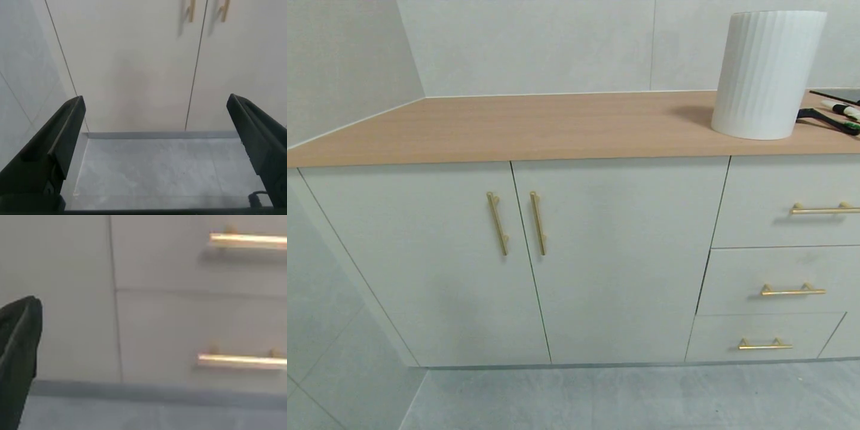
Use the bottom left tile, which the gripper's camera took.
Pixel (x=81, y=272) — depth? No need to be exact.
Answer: Roughly 67 centimetres.
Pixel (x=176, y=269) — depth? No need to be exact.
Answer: Roughly 64 centimetres.
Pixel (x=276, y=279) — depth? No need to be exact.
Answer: Roughly 64 centimetres.
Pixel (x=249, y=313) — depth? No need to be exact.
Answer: Roughly 69 centimetres.
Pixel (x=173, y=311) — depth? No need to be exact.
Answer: Roughly 70 centimetres.
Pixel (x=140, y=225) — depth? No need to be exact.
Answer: Roughly 60 centimetres.
